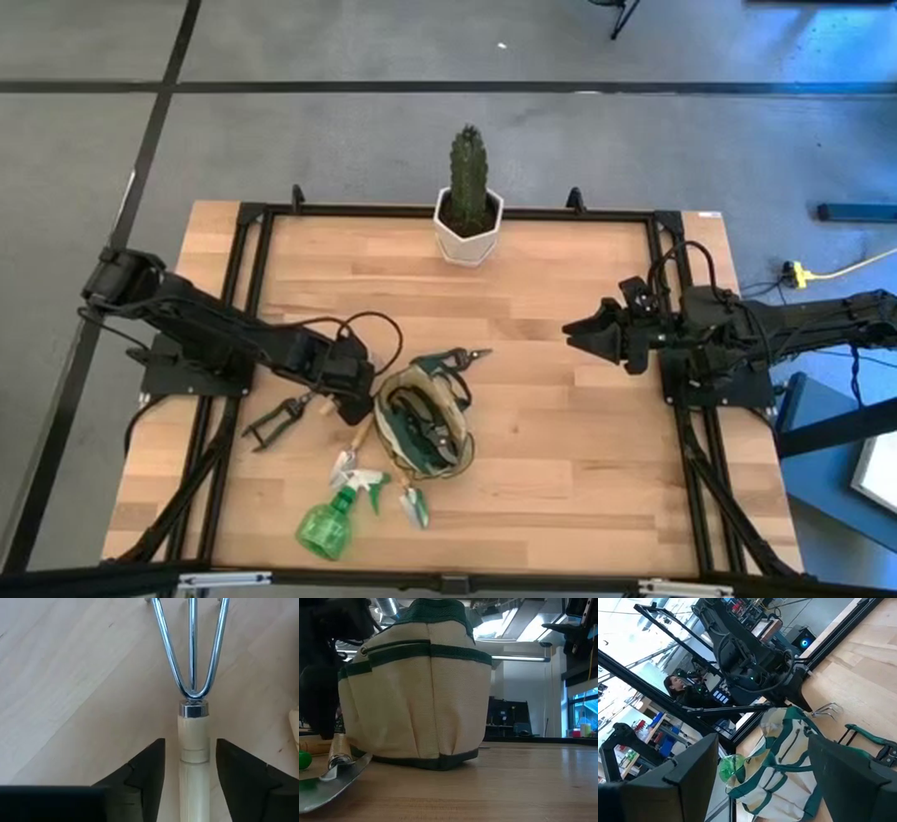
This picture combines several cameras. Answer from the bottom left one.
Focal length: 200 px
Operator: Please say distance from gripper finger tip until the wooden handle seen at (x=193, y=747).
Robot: 0.6 cm
